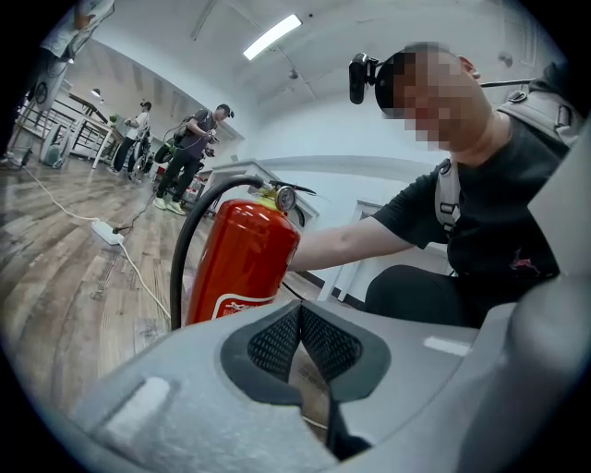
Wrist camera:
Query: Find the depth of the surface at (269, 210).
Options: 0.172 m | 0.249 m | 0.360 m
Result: 0.172 m
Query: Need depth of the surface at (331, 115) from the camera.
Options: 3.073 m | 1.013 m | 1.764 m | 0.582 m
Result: 1.764 m
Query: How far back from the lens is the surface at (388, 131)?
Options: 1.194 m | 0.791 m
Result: 1.194 m
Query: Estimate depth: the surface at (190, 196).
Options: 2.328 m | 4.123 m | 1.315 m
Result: 2.328 m
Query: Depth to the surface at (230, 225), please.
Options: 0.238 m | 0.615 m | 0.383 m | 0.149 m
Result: 0.149 m
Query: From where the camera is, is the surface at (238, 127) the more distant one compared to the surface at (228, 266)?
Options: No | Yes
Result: Yes
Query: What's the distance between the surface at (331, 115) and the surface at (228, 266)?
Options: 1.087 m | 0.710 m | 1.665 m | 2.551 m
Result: 2.551 m
